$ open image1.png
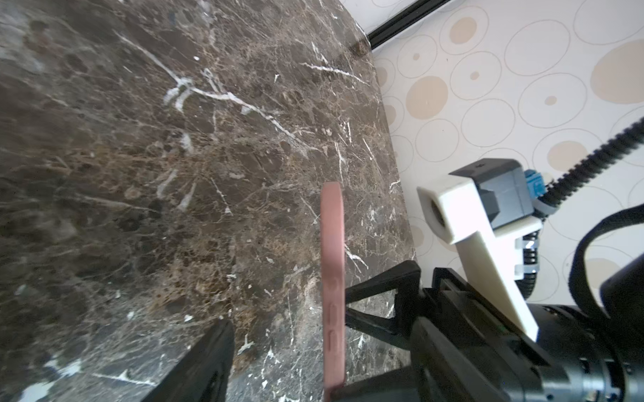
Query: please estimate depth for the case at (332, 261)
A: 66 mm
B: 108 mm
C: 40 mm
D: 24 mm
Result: B: 108 mm
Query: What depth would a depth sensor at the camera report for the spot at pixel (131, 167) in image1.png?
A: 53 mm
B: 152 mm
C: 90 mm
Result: B: 152 mm
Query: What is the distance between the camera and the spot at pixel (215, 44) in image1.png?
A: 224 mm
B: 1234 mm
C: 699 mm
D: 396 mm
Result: A: 224 mm
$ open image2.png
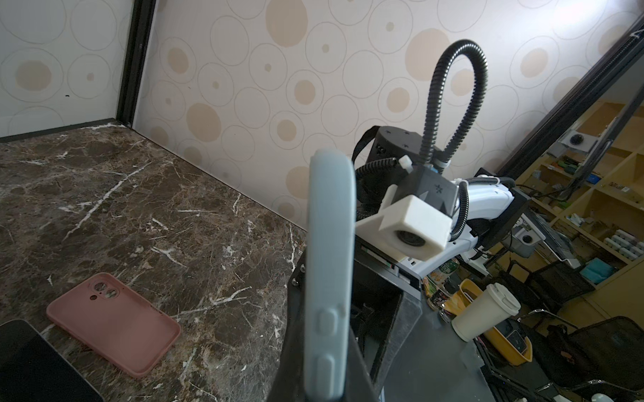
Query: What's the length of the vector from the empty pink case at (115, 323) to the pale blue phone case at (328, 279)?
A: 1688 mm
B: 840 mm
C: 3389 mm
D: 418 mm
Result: D: 418 mm
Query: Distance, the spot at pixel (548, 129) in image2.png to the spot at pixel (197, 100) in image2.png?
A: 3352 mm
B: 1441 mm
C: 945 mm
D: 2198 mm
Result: C: 945 mm
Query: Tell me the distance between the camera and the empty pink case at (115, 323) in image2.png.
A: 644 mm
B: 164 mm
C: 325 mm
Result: C: 325 mm
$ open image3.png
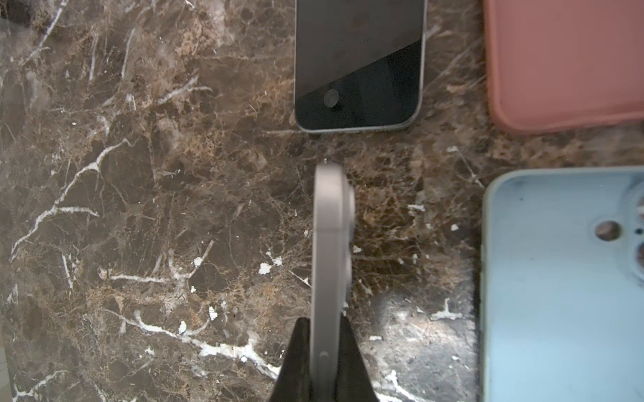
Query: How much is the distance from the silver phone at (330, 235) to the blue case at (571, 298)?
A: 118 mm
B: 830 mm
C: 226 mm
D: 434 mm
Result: A: 118 mm
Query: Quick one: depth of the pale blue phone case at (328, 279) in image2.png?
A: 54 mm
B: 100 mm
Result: A: 54 mm
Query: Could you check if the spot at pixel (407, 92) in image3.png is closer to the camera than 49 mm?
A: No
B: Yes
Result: A: No
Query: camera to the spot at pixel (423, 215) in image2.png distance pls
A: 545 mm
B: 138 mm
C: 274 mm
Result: B: 138 mm
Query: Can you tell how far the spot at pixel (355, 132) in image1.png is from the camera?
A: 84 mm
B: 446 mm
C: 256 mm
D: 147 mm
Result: B: 446 mm
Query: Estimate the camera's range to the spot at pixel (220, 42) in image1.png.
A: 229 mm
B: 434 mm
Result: A: 229 mm
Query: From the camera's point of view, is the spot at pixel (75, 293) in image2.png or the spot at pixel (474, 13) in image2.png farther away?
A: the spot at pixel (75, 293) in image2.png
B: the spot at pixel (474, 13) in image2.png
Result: B: the spot at pixel (474, 13) in image2.png
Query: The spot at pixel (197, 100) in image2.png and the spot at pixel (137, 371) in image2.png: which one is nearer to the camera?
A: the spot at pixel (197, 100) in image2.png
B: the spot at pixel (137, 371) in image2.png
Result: B: the spot at pixel (137, 371) in image2.png
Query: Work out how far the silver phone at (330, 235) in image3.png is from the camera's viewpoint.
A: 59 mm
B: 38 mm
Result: A: 59 mm
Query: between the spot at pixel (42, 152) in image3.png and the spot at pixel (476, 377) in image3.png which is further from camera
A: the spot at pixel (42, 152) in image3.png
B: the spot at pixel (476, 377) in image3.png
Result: A: the spot at pixel (42, 152) in image3.png
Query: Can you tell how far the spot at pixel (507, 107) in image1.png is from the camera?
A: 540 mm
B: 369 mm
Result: A: 540 mm
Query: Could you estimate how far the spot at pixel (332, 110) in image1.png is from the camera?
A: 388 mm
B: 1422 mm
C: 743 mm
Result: A: 388 mm
